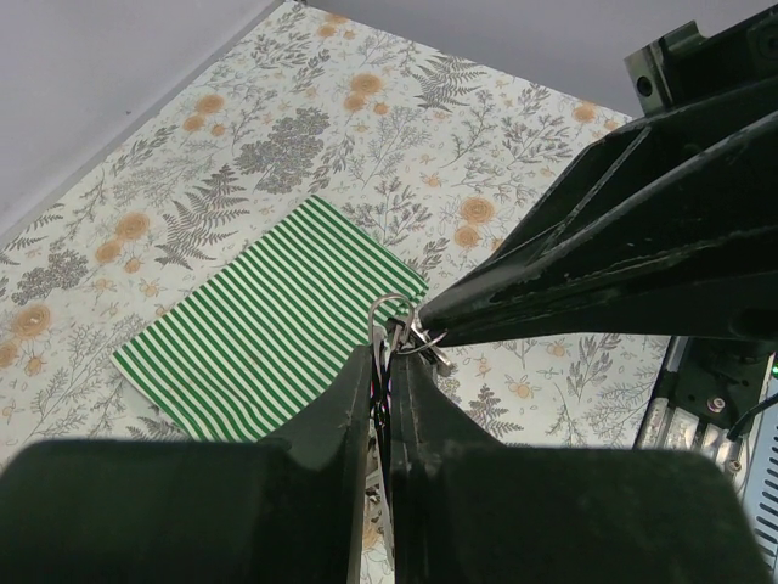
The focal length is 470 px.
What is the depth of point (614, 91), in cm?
65.9
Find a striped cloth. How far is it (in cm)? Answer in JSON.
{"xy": [260, 340], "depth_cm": 47.5}
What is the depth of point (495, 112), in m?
0.637
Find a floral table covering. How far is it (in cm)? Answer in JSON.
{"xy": [433, 146], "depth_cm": 60.8}
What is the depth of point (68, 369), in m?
0.477
